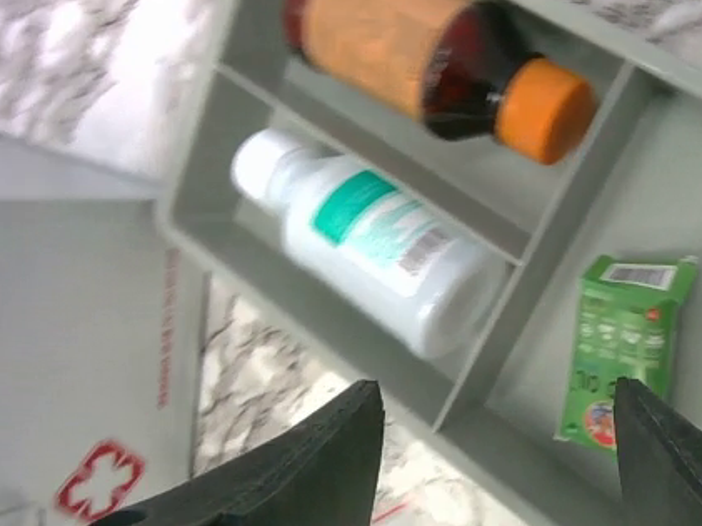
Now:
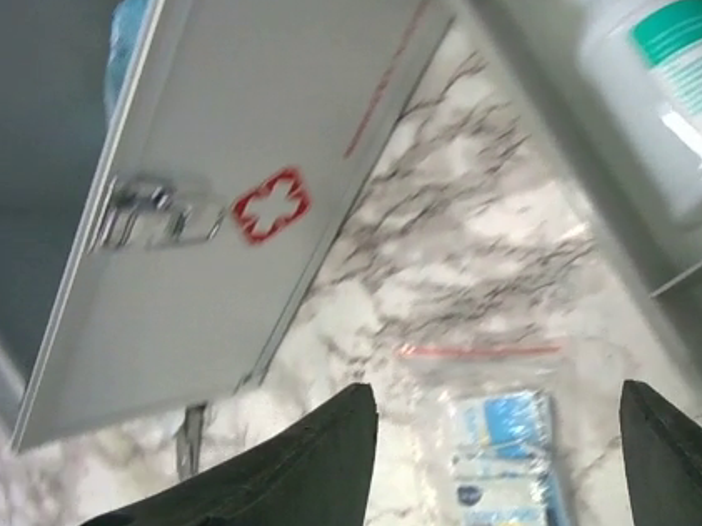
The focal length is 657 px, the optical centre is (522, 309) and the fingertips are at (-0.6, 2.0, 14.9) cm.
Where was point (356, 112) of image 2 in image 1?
[152, 364]
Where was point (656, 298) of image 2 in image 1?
[437, 432]
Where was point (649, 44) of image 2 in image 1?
[327, 227]
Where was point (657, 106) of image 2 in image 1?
[356, 272]
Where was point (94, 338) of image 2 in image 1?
out of view
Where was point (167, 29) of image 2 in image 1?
out of view
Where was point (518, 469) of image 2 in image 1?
out of view
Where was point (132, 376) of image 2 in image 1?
out of view
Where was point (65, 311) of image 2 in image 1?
out of view
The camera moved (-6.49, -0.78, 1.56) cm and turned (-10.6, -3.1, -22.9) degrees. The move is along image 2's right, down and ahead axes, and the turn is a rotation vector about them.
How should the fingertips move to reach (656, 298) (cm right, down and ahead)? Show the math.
Match in image 1: (437, 432)
Lens distortion: small
With the camera's turn undone = (437, 432) rotated by (10.6, 3.1, 22.9) degrees = (456, 277)
Parallax in x = 456 - 656 = -200 px
Pixels from centre = 456 - 522 = -66 px
Depth = (focal length × move right - pixels from centre × move ahead) / parallax = (657 × (-6.49) - (-66) × 1.56) / (-200) = (-4263.93 - (-102.96)) / (-200) = -4160.97 / (-200) = 20.8 cm
Right of the camera = (x - centre x) × depth / focal length = (656 - 522) × 20.8 / 657 = 4.2 cm
Down from the camera = (y - centre y) × depth / focal length = (298 - 309) × 20.8 / 657 = -0.3 cm
Offset = (right, down, depth) - fingertips = (4.2, -0.3, 20.8) - (-0.6, 2.0, 14.9) = (4.8, -2.3, 5.9) cm
If I closed now, would that point be between the fingertips? no
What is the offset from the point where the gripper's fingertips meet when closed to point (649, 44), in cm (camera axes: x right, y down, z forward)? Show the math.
Match in image 1: (327, 227)
Lens distortion: small
With the camera's turn undone = (327, 227) rotated by (10.6, 3.1, 22.9) degrees = (429, 38)
Parallax in x = 429 - 649 = -220 px
Pixels from centre = 429 - 522 = -93 px
Depth = (focal length × move right - pixels from centre × move ahead) / parallax = (657 × (-6.49) - (-93) × 1.56) / (-220) = (-4263.93 - (-145.08)) / (-220) = -4118.85 / (-220) = 18.7 cm
Right of the camera = (x - centre x) × depth / focal length = (649 - 522) × 18.7 / 657 = 3.6 cm
Down from the camera = (y - centre y) × depth / focal length = (44 - 309) × 18.7 / 657 = -7.5 cm
Offset = (right, down, depth) - fingertips = (3.6, -7.5, 18.7) - (-0.6, 2.0, 14.9) = (4.2, -9.5, 3.8) cm
If I closed now, would that point be between the fingertips? no
